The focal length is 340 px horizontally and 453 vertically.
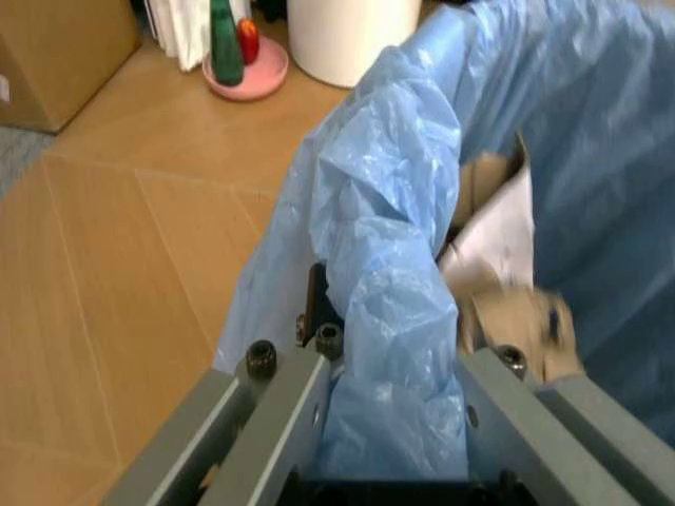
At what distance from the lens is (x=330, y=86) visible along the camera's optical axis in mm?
864

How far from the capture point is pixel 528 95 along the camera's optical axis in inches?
7.01

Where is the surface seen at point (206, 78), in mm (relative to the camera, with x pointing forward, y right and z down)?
(847, -324, -327)

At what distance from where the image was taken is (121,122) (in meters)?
0.748

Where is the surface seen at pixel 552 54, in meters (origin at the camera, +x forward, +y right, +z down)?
(0.165, 0.105, -0.073)

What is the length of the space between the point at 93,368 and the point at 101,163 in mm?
352

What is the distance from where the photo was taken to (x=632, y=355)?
206mm

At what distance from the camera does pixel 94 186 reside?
25.67 inches

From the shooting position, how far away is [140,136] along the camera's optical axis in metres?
0.730

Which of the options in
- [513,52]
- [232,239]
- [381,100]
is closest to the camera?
[381,100]

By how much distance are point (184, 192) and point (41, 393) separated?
32.3 centimetres

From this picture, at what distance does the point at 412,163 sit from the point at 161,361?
495 mm

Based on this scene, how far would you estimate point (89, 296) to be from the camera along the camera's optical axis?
53.4 centimetres

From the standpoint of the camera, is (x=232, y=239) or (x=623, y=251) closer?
(x=623, y=251)

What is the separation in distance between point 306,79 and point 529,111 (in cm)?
76.5

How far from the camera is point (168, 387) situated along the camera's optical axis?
18.68 inches

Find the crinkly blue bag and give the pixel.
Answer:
(400, 317)
